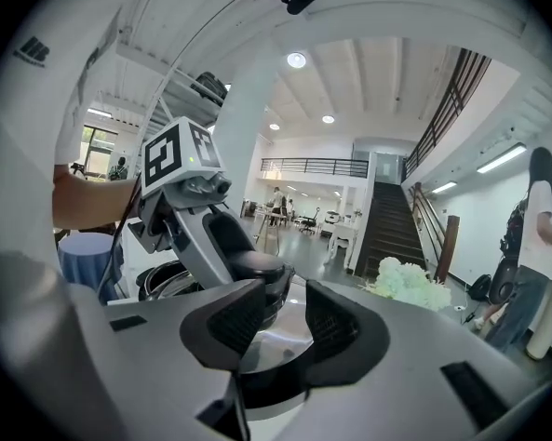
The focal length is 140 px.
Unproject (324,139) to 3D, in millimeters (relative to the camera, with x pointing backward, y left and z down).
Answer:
(-5877, -2300, -3901)

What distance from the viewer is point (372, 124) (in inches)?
184.10

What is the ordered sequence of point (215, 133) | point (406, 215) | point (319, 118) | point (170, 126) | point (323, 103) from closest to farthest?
point (170, 126)
point (215, 133)
point (406, 215)
point (323, 103)
point (319, 118)

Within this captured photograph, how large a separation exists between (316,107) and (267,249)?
6.872 metres

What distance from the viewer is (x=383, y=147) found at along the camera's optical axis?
15.893ft

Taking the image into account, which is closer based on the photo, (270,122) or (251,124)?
(251,124)

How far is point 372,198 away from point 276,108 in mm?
6810

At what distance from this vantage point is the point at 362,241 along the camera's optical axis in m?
2.057

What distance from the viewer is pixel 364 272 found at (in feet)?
6.683

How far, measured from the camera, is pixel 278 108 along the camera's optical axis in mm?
5865

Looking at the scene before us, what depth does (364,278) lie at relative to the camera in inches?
78.25

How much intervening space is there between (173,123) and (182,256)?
131 mm

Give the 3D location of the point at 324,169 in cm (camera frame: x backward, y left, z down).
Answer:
(-599.4, -222.3, -233.2)

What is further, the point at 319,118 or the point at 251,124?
the point at 319,118

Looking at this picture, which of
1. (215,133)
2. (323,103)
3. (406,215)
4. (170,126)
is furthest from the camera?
(323,103)

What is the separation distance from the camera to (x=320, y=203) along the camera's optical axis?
6097 mm

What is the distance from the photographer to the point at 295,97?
4960 millimetres

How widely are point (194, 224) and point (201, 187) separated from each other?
43mm

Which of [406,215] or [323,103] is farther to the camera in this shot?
[323,103]

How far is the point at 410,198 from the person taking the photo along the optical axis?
11.087ft

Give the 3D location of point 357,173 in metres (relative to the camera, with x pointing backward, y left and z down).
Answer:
(-5.416, -3.608, -2.050)

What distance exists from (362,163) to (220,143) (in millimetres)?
6481

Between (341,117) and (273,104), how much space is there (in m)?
3.417
